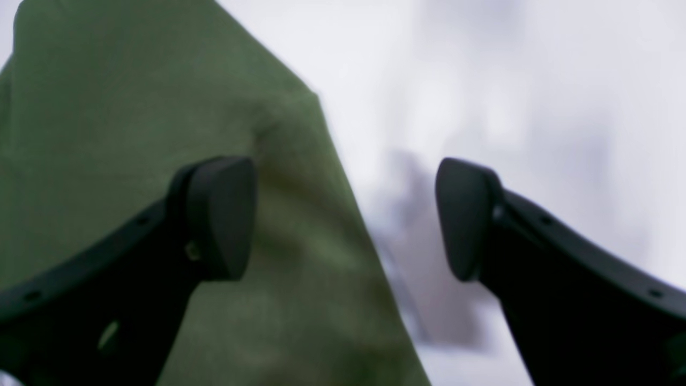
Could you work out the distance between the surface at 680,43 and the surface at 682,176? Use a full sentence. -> The surface at 680,43 and the surface at 682,176 sit about 6.7 centimetres from each other.
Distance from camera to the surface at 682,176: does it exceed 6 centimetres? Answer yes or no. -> Yes
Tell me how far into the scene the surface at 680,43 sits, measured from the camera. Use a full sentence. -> From the viewpoint of this photo, the surface at 680,43 is 14.2 centimetres away.
